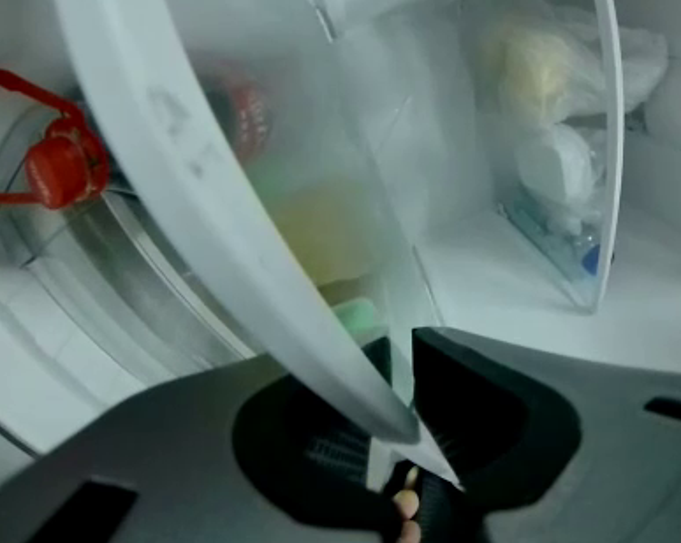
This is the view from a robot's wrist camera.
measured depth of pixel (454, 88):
33 cm
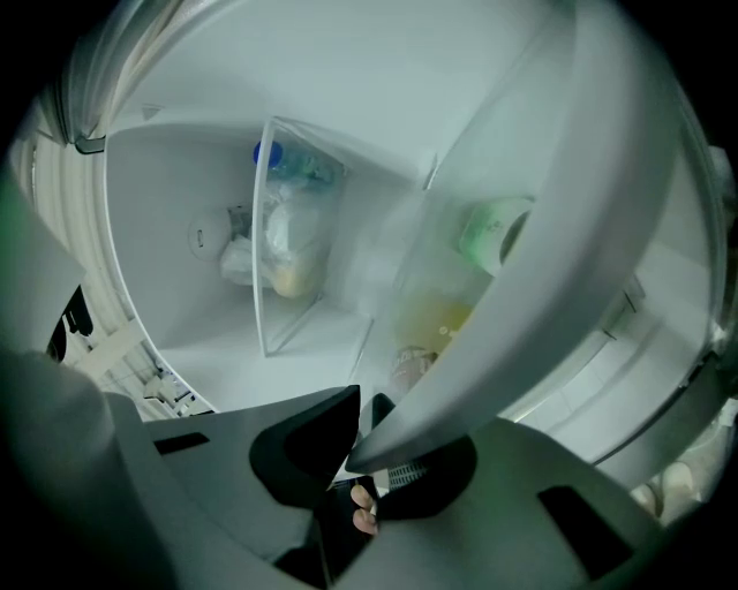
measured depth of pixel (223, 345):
32 cm
